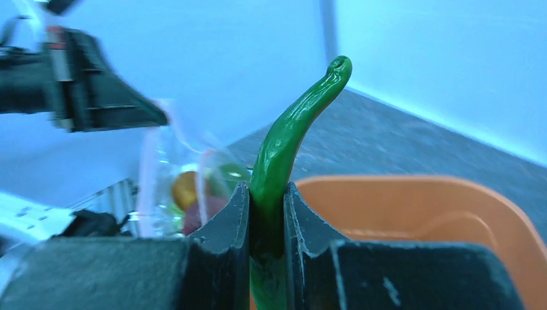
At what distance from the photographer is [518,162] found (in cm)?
52.4

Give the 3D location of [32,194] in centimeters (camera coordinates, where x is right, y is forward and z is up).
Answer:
(-58.4, 67.3, -9.4)

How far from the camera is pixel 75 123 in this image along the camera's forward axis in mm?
281

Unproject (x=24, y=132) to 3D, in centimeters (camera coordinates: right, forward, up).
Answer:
(-54.3, 60.6, 5.2)

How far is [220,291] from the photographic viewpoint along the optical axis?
5.6 centimetres

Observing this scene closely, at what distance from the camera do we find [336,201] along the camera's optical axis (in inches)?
14.95

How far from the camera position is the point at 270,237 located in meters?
0.118

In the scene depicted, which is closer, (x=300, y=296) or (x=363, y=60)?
(x=300, y=296)

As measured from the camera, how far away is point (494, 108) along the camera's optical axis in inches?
22.00

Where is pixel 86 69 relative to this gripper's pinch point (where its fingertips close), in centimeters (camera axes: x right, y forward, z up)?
(-18.3, 12.5, 10.3)

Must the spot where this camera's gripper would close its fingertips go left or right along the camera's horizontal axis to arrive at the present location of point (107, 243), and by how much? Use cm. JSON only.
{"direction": "left", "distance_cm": 1.9}

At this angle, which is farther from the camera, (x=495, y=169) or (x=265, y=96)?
(x=265, y=96)

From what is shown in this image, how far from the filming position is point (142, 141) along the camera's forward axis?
743 mm

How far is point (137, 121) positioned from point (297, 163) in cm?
41.5

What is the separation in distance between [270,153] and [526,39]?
588mm

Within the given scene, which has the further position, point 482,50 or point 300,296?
point 482,50

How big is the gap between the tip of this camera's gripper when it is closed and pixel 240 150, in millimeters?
609

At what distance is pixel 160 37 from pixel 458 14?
635 mm

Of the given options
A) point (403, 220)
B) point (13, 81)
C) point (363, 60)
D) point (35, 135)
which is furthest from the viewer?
point (363, 60)

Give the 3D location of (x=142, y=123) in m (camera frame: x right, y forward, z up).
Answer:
(-0.143, 0.307, 0.036)

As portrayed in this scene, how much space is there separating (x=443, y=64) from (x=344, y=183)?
447 mm

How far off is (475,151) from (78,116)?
0.678 meters

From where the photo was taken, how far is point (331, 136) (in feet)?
2.335

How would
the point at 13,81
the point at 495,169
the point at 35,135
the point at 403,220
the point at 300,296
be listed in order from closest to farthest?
1. the point at 300,296
2. the point at 13,81
3. the point at 403,220
4. the point at 495,169
5. the point at 35,135

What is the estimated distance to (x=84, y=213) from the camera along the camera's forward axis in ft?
1.470

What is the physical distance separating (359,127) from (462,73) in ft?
0.799

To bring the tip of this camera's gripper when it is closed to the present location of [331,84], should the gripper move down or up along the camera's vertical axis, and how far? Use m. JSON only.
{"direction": "up", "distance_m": 0.048}
